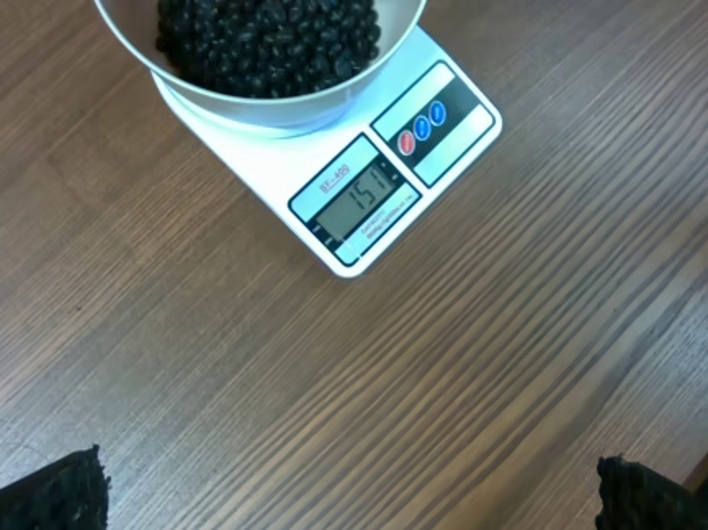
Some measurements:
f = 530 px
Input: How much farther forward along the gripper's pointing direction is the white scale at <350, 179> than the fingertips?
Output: Roughly 25 cm
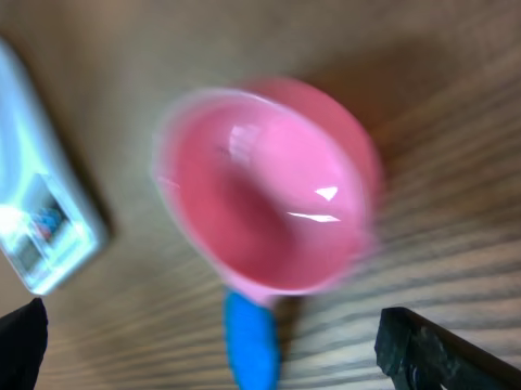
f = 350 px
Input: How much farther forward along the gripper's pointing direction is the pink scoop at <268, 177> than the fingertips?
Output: Roughly 5 cm
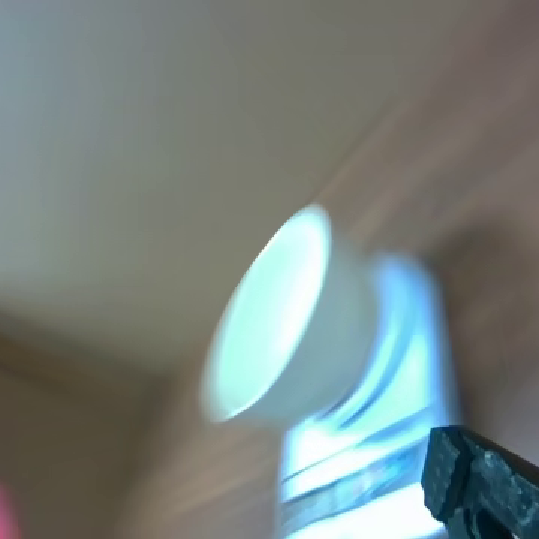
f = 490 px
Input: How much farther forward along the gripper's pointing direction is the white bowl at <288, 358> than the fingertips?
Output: Roughly 17 cm
